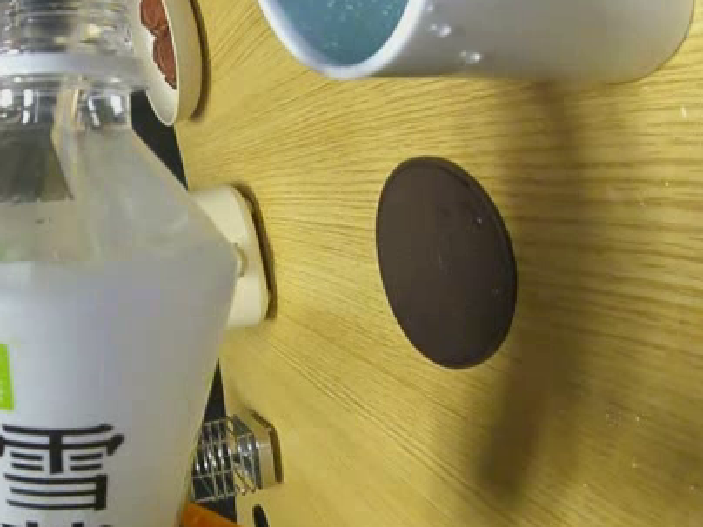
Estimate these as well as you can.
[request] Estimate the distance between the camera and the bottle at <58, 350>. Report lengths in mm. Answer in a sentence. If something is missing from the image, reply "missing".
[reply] The estimated depth of the bottle at <58, 350> from the camera is 64 mm.
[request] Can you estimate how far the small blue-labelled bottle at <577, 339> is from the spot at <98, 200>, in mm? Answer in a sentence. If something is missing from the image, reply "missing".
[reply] missing
